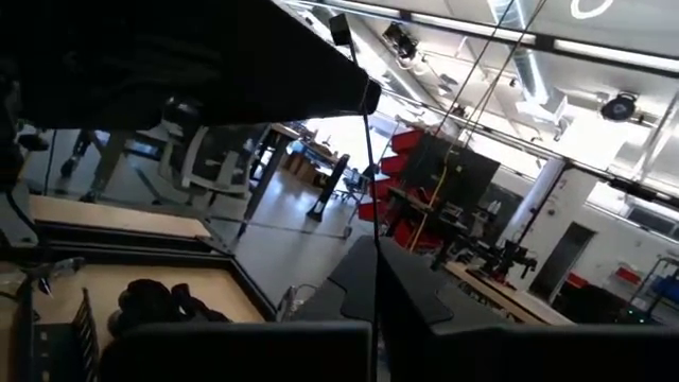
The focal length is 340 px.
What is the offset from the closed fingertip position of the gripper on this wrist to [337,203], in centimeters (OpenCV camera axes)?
(-8.0, 12.5, 475.7)

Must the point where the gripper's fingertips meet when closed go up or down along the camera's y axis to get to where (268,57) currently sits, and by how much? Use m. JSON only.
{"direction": "up", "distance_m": 0.055}

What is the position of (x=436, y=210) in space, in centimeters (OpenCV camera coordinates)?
(72.2, 13.5, 262.7)

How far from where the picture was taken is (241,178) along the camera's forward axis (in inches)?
96.00

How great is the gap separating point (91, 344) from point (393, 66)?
5140mm

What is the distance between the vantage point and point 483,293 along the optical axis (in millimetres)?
2039

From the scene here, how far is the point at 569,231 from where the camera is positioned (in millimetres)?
4220

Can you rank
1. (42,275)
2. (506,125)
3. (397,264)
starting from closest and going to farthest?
1. (397,264)
2. (42,275)
3. (506,125)

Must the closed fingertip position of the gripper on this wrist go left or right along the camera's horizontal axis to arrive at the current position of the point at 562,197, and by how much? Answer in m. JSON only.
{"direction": "right", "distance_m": 2.778}

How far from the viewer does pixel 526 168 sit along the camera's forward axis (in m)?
4.576

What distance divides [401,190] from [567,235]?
8.782ft

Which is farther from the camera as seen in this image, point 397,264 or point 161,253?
point 161,253

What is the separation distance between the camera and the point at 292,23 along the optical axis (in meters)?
0.088

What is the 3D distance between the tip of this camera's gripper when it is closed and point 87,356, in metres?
0.359

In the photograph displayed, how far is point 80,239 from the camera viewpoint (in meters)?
0.461

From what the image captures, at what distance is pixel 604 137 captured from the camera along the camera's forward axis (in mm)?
3877

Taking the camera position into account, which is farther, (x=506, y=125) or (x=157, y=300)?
(x=506, y=125)

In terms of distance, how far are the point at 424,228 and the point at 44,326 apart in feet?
8.471

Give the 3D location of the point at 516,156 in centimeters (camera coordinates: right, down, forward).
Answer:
(236.7, -50.0, 463.1)

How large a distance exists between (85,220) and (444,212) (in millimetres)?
2388

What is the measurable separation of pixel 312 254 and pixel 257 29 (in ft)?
10.614

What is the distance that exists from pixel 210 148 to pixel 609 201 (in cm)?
452.9

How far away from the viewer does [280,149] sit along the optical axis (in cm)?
288.0

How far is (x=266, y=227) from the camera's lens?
330.8 centimetres

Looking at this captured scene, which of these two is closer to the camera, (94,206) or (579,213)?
(94,206)

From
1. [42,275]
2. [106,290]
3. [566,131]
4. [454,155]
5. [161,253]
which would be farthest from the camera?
[566,131]

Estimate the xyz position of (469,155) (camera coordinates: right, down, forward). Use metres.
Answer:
(0.940, -0.279, 2.525)
